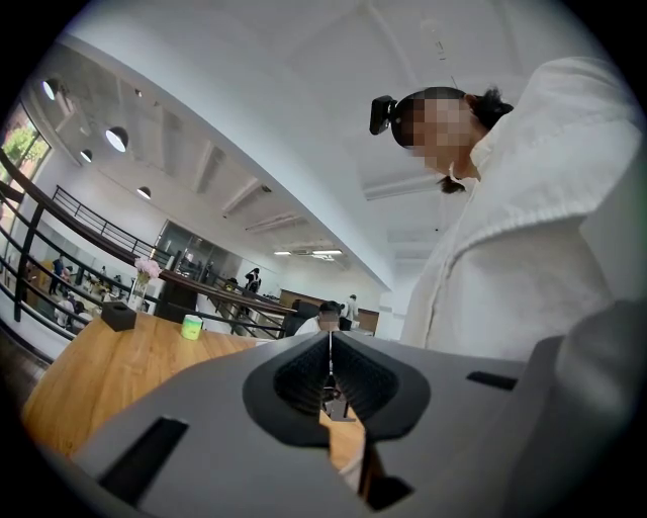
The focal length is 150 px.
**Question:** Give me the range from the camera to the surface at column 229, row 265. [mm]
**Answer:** ~6118 millimeters.

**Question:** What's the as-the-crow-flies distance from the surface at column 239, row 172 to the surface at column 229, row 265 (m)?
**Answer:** ~4.176 meters.

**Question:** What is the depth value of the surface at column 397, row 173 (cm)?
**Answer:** ~236.9 centimeters.

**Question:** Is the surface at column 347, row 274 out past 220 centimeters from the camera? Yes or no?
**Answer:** Yes.

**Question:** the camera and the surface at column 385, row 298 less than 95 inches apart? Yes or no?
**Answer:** No.

